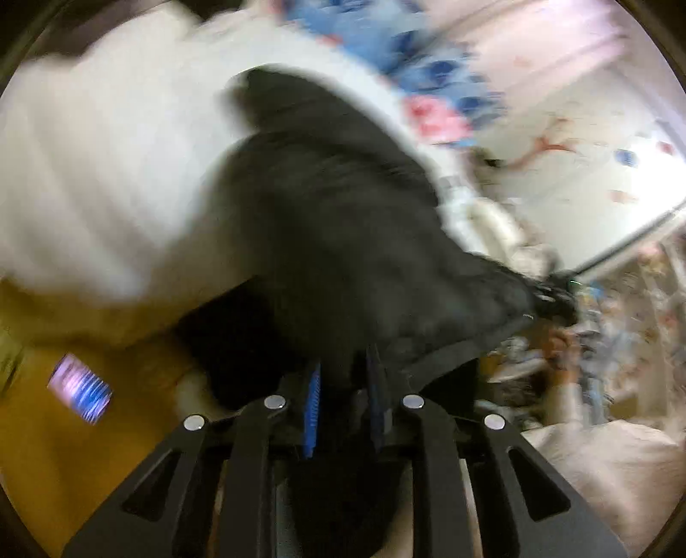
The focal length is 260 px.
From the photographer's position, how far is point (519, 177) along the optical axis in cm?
153.0

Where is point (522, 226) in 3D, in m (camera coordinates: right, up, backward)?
(1.044, 0.358, -1.264)

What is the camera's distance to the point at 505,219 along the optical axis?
878 mm

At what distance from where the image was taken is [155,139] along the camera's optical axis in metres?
0.179

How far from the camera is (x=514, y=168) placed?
1.557 meters

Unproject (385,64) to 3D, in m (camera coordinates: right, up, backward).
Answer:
(0.212, 1.166, -0.998)

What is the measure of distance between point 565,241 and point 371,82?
1.534 m

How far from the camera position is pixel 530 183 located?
1.470 metres

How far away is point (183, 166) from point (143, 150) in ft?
0.157

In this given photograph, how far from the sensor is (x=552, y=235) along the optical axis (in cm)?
136.1

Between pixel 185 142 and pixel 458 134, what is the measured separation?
4.576 ft

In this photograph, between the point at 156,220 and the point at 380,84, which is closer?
the point at 156,220

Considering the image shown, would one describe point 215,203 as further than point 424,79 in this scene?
No

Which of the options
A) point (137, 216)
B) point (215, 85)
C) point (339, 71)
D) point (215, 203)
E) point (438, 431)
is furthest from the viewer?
point (339, 71)

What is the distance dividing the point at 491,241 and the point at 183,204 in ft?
3.081

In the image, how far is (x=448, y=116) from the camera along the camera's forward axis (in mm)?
1140

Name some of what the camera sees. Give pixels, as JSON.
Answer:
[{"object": "large black garment", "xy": [334, 223]}, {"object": "orange-brown wooden floor", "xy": [85, 450]}, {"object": "white bed sheet", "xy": [107, 172]}]

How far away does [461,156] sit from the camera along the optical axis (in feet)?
4.081
